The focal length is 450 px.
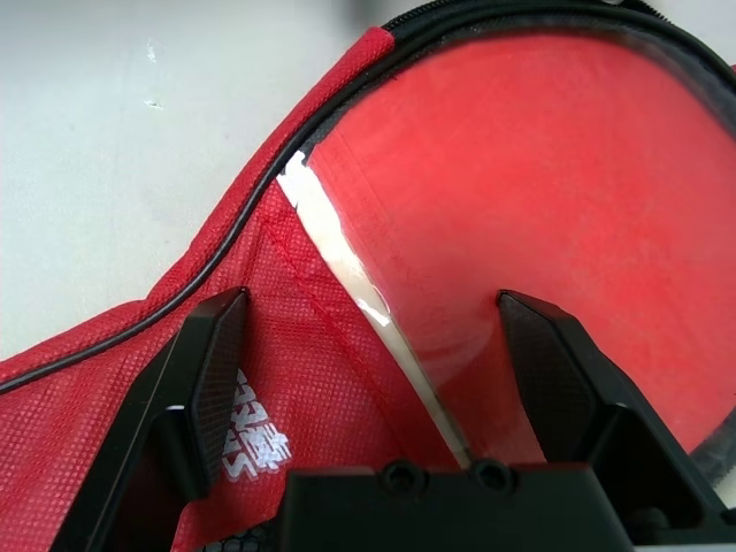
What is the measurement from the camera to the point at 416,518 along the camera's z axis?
0.057m

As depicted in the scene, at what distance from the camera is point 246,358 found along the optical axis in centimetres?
12.1

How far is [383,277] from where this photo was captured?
131 millimetres

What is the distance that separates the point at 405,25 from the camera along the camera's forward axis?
146mm

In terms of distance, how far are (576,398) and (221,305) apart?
7.9 cm

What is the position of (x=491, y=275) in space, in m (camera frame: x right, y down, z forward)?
(0.040, 0.000, 0.138)

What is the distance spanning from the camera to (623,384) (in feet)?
0.277

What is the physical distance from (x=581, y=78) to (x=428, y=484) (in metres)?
0.153

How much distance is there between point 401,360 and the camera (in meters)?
0.129

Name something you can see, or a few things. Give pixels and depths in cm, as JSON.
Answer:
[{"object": "paddle", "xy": [575, 171], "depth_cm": 15.0}]

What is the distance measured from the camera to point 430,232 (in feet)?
0.446

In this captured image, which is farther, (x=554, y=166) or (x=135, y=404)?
(x=554, y=166)

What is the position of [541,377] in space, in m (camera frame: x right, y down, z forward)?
(0.041, 0.024, 0.104)

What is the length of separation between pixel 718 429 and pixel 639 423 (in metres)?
0.100

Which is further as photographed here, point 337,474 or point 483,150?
point 483,150

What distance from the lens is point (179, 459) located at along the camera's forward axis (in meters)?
0.082

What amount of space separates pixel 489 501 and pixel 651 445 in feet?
0.119

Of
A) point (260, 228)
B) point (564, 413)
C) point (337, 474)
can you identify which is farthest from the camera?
point (260, 228)
